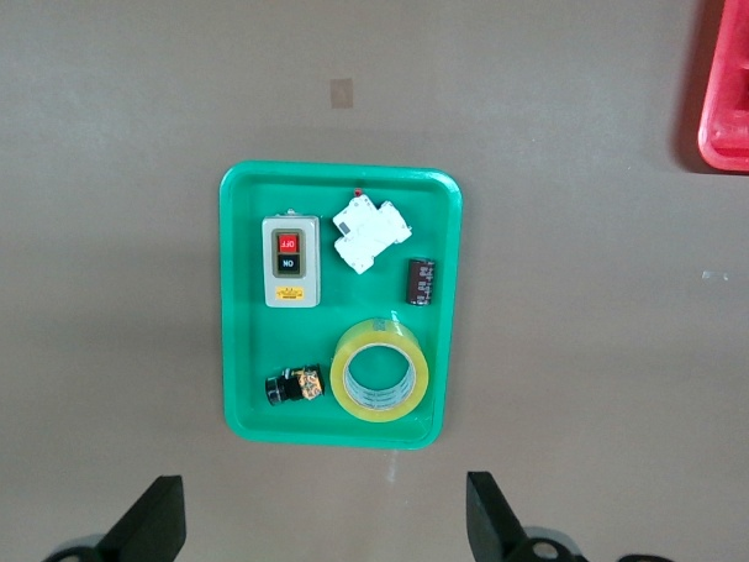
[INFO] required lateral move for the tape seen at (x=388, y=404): right
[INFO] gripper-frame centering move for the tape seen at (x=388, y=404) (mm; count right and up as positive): (44, -90)
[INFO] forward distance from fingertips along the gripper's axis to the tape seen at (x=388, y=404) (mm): 383
